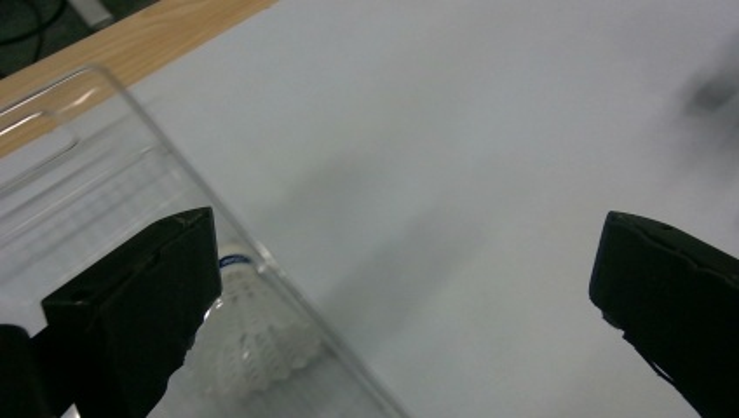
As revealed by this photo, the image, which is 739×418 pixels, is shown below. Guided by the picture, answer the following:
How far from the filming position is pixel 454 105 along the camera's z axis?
0.977 feet

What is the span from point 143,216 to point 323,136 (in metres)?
0.133

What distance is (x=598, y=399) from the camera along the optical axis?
0.219 meters

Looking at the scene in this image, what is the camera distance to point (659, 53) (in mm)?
331

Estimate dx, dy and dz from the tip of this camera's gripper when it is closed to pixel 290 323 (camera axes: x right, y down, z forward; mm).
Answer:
(-57, 61, 113)

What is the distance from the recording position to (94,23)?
3.951 feet

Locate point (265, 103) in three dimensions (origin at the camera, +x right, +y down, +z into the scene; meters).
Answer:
(-0.080, -0.081, 0.289)

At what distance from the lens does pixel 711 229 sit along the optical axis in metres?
0.267

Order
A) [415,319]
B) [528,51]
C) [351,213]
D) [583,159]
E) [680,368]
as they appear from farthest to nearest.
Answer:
[528,51] → [583,159] → [351,213] → [415,319] → [680,368]

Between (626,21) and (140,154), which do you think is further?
(626,21)

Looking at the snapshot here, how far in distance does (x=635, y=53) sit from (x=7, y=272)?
1.638 feet

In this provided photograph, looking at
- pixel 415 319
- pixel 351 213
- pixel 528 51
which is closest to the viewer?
pixel 415 319

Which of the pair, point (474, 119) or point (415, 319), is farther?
point (474, 119)

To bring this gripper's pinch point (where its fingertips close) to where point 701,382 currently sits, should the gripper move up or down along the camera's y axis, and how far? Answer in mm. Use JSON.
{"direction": "down", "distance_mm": 23}

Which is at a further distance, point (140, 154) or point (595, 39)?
point (595, 39)

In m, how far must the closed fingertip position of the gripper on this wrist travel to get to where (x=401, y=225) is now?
0.143

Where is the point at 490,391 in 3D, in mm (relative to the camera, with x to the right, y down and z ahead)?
(70, 105, 218)

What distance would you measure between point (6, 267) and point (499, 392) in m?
0.308

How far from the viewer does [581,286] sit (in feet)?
0.804

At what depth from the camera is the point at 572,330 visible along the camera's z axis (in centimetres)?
23.4

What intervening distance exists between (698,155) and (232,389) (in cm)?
36.9

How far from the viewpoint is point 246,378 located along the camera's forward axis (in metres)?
0.213

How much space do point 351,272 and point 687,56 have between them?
35.2 centimetres

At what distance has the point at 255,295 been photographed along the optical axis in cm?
23.2

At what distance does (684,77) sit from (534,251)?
0.733 feet

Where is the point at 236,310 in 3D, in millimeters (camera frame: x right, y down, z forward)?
(-81, 61, 228)

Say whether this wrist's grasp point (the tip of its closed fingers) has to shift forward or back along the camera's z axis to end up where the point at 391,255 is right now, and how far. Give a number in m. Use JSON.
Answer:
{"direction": "forward", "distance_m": 0.134}
